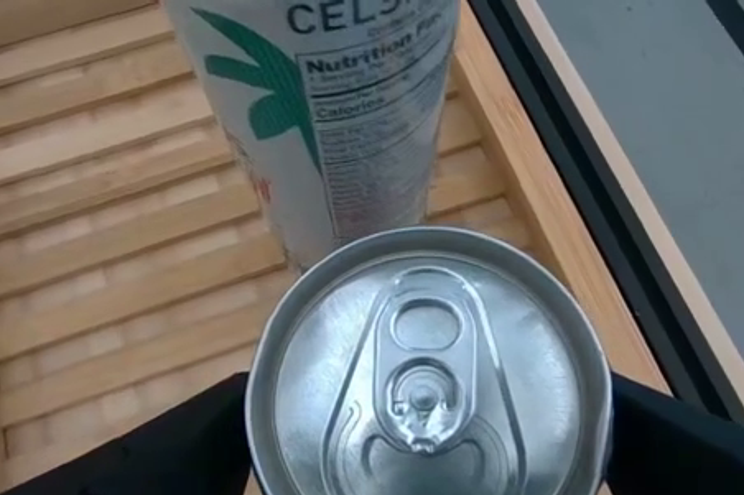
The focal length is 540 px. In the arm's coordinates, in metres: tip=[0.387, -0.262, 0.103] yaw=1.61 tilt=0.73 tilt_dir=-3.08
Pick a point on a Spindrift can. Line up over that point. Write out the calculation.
Spindrift can: at (432, 392)
Going straight down, the gripper lands at: (428, 391)
Offset right in the image ~ -0.002 m
Offset up in the image ~ -0.006 m
Image right, in the arm's axes = (cos(yaw), sin(yaw)) = (cos(1.61), sin(1.61)) = (-0.039, 0.999)
Image up, in the arm's axes = (-sin(yaw), cos(yaw)) = (-0.999, -0.039)
Move = offset right * image right + offset up * image up = -0.002 * (-0.039, 0.999) + (-0.006) * (-0.999, -0.039) = (0.006, -0.002) m
New position = tip + move = (0.387, -0.262) + (0.006, -0.002) = (0.393, -0.264) m
Distance to move = sqrt(0.006**2 + (-0.002)**2) = 0.006 m
Lined up to begin with (within 0.02 m)? 0.006 < 0.02, so yes
